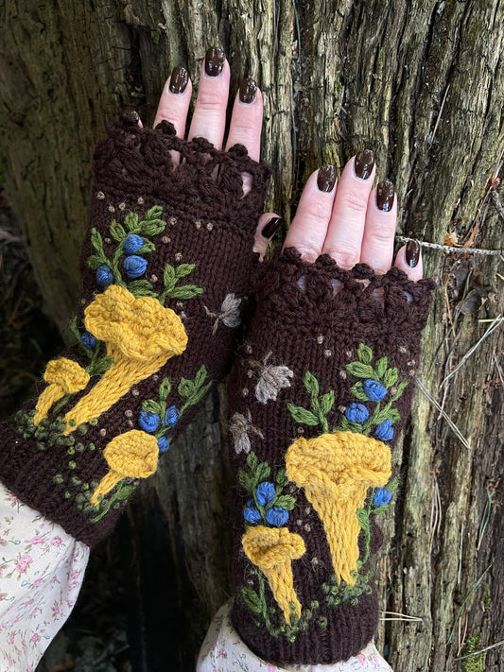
the embroidered vine at [134, 259] breadth: 4.4 centimetres
the yellow chanterelle mushroom embroidery at [338, 487] span across: 4.6 centimetres
the yellow chanterelle mushroom embroidery at [338, 487] end-to-end length: 7.1 centimetres
the mushroom cap at [135, 324] span: 5.0 centimetres
object width the twig at [451, 247]: 0.3 centimetres
